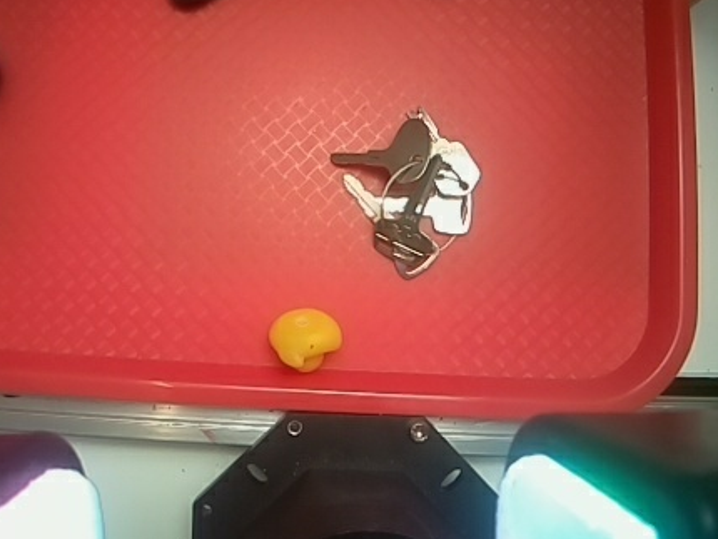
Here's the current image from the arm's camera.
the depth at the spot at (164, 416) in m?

It's about 0.273 m away.

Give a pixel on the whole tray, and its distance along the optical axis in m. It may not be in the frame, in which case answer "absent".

(274, 191), 0.283 m

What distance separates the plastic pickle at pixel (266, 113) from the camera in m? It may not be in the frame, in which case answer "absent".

absent

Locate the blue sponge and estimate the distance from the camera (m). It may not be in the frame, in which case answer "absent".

absent

